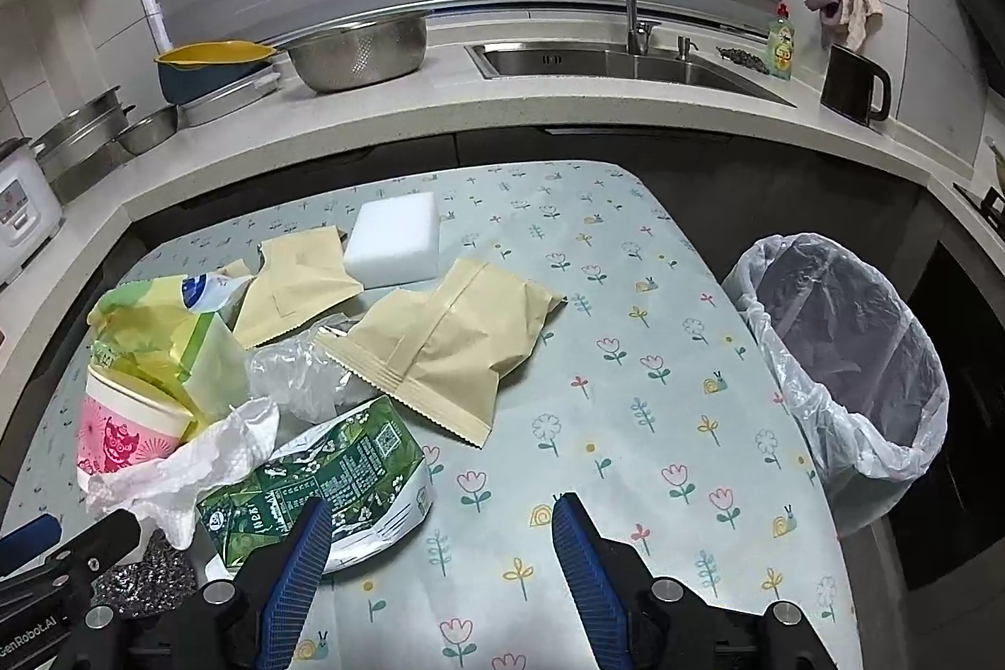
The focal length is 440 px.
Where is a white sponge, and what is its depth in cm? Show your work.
Position in the image: (393, 240)
Endpoints: (345, 247), (439, 234)
Size in the image = √((439 - 345)² + (247 - 234)²) = 95 px
Real size ≈ 7.4 cm
Depth = focal length × real size / size in the image = 440 × 7.4 / 95 = 34.3 cm
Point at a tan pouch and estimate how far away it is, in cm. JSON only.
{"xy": [446, 353], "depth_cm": 23.1}
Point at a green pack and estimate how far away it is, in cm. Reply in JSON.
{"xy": [326, 480], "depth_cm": 21.1}
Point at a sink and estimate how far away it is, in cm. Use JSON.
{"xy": [623, 63], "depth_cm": 70.6}
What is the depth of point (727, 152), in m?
0.467
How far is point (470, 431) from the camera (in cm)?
24.0
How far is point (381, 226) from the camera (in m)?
0.338
